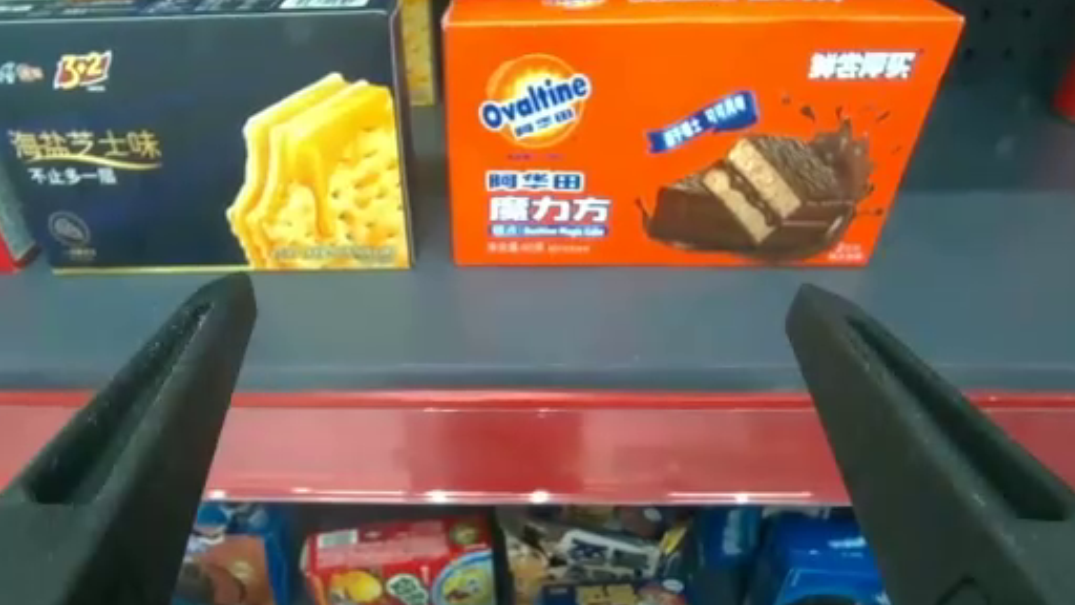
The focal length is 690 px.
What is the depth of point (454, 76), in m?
0.247
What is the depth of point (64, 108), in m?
0.257
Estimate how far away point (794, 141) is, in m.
0.257
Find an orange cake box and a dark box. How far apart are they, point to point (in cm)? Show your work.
Orange cake box: at (683, 127), depth ≈ 25.5 cm
Dark box: at (194, 116), depth ≈ 25.6 cm
Difference in the image plane ≈ 18.2 cm
Depth difference = 25.6 - 25.5 = 0.1 cm
Total distance = √(difference in the image plane² + depth difference²) = √(18.2² + 0.1²) = 18.2 cm
